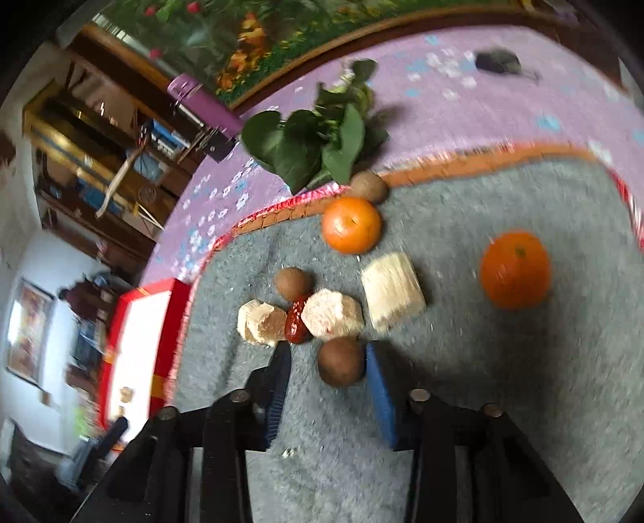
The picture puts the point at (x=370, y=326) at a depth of 130 mm.
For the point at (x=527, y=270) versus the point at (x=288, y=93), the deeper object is the point at (x=288, y=93).
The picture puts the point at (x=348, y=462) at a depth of 104 mm.
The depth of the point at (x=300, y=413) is 130 mm.
